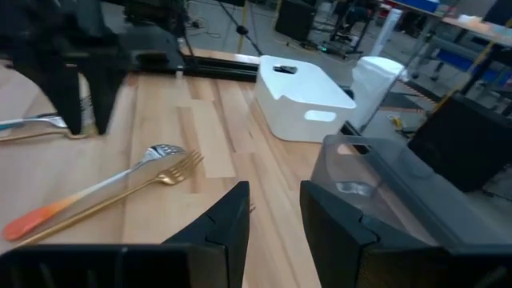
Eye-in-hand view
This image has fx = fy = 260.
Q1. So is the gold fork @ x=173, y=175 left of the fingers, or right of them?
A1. Left

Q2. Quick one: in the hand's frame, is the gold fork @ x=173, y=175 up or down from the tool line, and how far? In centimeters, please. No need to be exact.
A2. Down by 9 cm

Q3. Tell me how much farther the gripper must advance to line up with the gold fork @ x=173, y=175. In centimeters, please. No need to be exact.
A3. Approx. 19 cm

